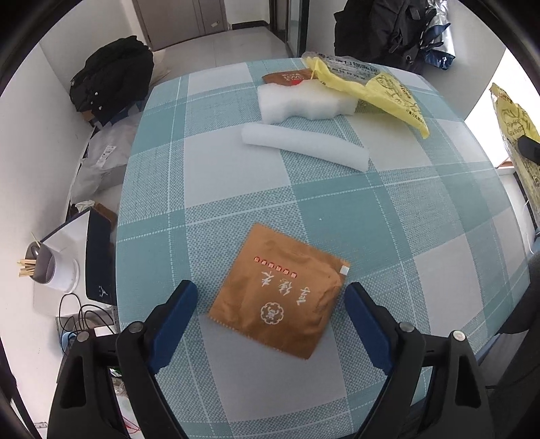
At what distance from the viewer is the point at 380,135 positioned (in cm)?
15.7

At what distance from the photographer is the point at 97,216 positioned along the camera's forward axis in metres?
0.413

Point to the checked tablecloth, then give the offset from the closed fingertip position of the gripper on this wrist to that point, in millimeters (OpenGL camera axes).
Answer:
(422,216), offset (120, 45, 1)

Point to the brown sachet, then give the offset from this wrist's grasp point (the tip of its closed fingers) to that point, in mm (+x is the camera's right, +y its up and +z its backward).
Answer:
(282, 294), offset (8, -1, 18)

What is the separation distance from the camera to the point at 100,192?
25.64 inches

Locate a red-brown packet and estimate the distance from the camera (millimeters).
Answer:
[287,78], 181 millimeters

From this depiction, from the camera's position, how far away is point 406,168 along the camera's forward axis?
14.5 cm

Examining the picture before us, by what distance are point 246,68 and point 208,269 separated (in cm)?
23.5

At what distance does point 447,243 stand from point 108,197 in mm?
943

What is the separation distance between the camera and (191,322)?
10.8cm

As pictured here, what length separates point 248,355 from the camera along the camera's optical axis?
4.01 inches

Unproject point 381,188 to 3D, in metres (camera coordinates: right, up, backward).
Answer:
(0.084, 0.031, -0.138)

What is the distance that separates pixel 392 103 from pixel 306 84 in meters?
0.077

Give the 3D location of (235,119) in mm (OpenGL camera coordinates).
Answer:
(-30, 98, -163)

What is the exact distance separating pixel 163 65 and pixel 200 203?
1.471 meters

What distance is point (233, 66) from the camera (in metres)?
0.201

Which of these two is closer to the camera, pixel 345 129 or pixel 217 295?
pixel 217 295

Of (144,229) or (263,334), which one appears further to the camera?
(144,229)

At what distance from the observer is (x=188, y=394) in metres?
0.091
